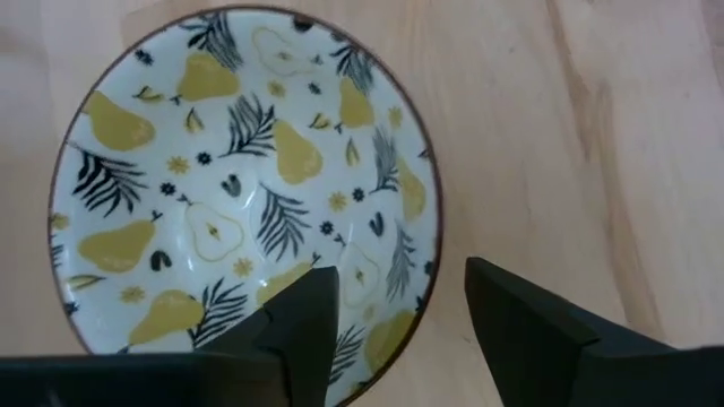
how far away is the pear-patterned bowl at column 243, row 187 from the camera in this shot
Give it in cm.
Roughly 14.6 cm.
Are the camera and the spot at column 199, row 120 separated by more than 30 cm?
No.
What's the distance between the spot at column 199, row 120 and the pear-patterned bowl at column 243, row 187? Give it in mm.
Roughly 30 mm.
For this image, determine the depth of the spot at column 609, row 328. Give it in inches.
Roughly 2.5 in.
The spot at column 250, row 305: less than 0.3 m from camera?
Yes.
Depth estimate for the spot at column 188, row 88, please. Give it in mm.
Roughly 121 mm.
